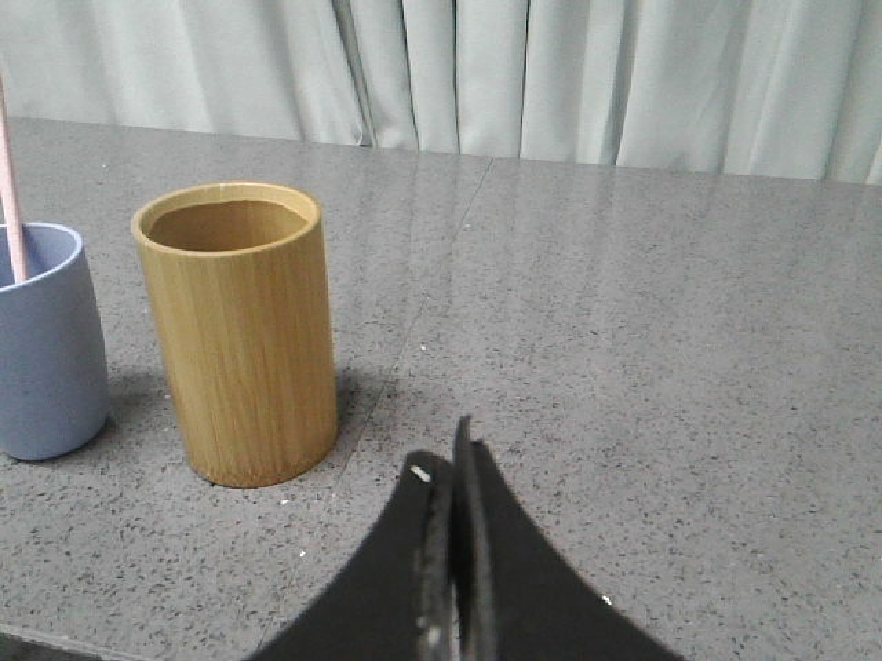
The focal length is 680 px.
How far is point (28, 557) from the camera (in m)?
0.301
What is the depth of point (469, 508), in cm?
9.1
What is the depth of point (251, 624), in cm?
27.4
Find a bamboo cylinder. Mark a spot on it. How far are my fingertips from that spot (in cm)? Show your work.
Where the fingertips would meet: at (453, 500), depth ~ 11.7 cm
Bamboo cylinder: at (230, 254), depth ~ 27.5 cm
Ahead = object depth - fingertip depth = 27.5 - 11.7 = 15.8 cm
Right of the fingertips ~ -8.6 cm
Down from the fingertips ~ -5.6 cm
Distance = sqrt(ahead**2 + right**2 + down**2) = sqrt(15.8**2 + (-8.6)**2 + (-5.6)**2) = 18.8 cm
